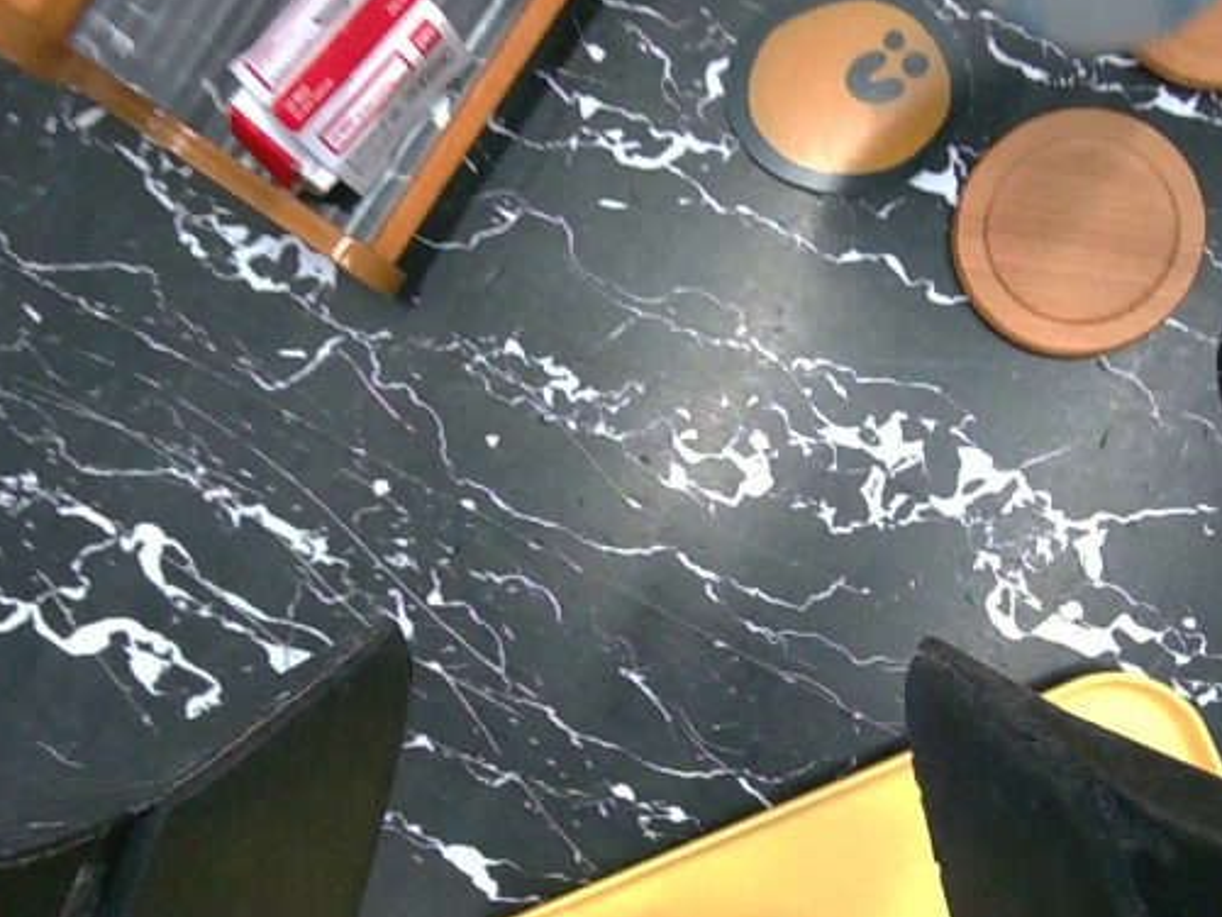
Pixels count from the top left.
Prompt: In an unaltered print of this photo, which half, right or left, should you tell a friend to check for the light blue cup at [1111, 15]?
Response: Right.

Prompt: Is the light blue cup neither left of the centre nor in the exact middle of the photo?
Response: Yes.

